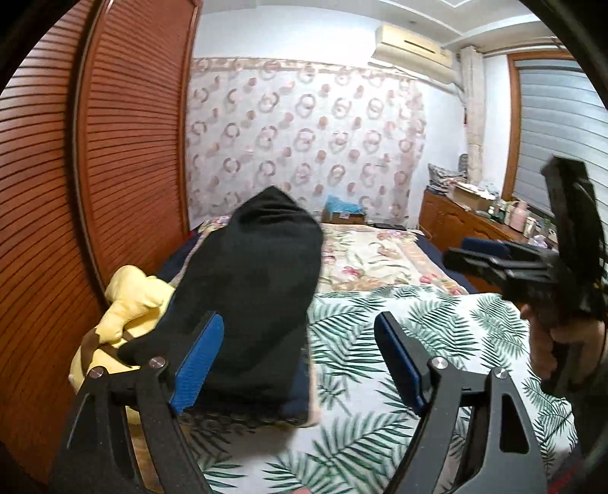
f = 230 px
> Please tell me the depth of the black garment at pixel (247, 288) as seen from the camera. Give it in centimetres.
It's about 21.4 centimetres away.
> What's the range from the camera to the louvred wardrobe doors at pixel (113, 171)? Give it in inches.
20.2 inches or so.
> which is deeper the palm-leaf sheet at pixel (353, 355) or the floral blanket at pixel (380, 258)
That's the floral blanket.
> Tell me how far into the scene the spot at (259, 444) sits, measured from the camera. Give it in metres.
Close to 0.177 metres.
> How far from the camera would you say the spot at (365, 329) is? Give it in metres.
Estimated at 0.344 metres.
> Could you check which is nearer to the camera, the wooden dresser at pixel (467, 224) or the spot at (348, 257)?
The spot at (348, 257) is in front.
